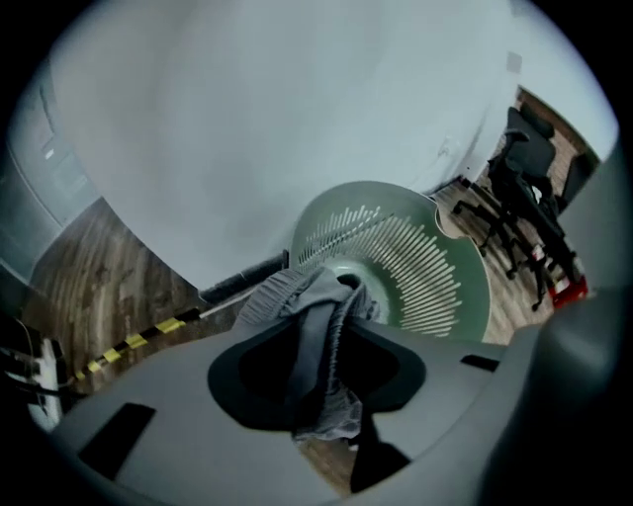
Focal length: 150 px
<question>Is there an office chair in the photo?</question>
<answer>Yes, there is an office chair on the right side.</answer>
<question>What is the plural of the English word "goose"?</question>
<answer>Geese</answer>
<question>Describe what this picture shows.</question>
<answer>A wide-angle view from a gripper shows a bunched-up piece of grey cloth in front of a green slotted basket, with a pale wall, wood-look floor and office chairs around it.</answer>
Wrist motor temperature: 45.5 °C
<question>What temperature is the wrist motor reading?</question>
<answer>45.5 °C</answer>
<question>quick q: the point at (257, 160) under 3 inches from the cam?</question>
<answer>No.</answer>
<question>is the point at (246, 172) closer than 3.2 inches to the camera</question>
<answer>No.</answer>
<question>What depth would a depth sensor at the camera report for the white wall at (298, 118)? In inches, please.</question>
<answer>Approximately 6.6 inches.</answer>
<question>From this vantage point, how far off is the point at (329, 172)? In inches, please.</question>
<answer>Approximately 11.0 inches.</answer>
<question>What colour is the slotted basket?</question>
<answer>Pale green</answer>
